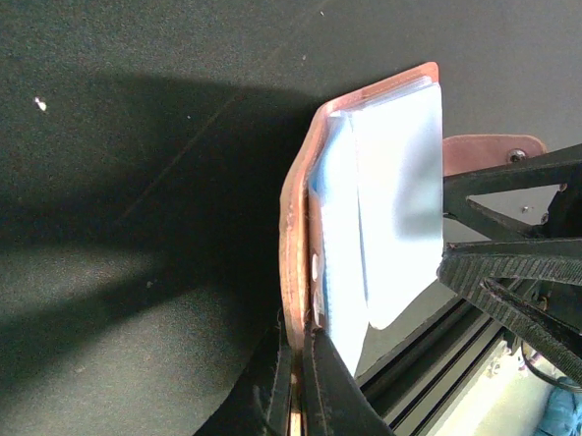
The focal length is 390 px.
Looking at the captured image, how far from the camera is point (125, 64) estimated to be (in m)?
0.087

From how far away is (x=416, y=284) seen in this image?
187 millimetres

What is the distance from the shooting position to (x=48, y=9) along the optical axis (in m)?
0.075

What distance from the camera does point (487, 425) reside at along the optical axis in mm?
394

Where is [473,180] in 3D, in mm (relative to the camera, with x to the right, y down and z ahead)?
(85, -18, 177)

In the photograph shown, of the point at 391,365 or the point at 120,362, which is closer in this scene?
the point at 120,362

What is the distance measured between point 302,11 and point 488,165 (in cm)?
12.6

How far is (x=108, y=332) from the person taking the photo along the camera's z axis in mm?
98

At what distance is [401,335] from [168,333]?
146mm

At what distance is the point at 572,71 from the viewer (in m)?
0.360

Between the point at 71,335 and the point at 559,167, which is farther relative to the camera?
the point at 559,167

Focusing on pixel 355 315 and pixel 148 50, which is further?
pixel 355 315

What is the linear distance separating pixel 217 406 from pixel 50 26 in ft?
0.384

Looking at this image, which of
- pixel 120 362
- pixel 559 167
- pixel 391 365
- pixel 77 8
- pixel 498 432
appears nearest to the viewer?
pixel 77 8

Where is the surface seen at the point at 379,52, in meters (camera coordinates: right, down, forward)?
(0.035, -0.066, 0.151)

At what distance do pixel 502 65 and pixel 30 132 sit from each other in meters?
0.260

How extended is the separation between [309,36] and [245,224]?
64mm

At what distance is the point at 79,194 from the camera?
0.086m

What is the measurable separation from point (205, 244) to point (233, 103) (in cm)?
4.1

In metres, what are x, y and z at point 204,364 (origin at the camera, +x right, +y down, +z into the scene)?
(-0.027, 0.046, 0.122)

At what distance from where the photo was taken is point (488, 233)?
190mm

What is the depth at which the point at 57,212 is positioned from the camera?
84 millimetres

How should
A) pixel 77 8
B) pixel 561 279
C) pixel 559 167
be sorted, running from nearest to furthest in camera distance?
1. pixel 77 8
2. pixel 561 279
3. pixel 559 167
